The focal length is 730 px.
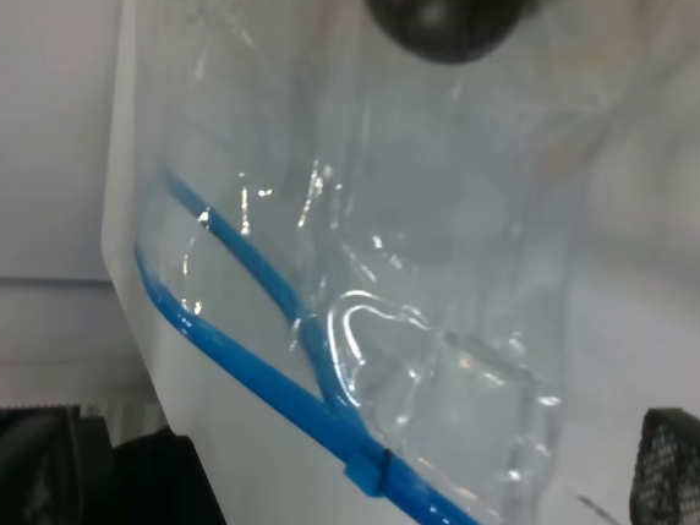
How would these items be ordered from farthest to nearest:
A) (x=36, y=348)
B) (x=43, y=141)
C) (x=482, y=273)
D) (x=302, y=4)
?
(x=36, y=348) > (x=43, y=141) > (x=302, y=4) > (x=482, y=273)

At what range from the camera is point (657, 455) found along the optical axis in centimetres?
11.3

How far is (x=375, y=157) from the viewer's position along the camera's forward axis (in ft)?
0.891

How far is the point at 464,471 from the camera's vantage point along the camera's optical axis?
0.214 meters

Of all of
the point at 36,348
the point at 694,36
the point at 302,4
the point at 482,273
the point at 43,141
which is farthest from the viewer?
the point at 36,348

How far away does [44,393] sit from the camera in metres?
1.741

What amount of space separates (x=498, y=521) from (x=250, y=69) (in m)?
0.279

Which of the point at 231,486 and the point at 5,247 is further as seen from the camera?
the point at 5,247

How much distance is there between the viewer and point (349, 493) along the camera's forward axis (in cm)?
27.5

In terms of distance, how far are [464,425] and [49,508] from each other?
134 millimetres

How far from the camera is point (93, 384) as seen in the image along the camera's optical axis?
5.802 feet

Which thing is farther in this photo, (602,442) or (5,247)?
(5,247)

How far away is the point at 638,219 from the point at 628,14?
0.154 ft

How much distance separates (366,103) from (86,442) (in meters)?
0.486

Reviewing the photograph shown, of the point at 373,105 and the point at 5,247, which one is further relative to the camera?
the point at 5,247

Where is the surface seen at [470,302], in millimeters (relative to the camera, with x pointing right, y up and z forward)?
(35, -12, 217)

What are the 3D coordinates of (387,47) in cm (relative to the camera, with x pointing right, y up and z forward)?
(1.3, 7.7, 26.7)

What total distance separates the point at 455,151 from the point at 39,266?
869mm

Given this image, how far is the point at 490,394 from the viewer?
20.6 cm

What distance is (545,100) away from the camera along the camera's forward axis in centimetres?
19.3

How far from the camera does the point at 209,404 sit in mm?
436

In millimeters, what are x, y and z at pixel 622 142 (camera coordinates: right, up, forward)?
(61, 27, 170)

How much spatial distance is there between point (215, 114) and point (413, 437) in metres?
0.279
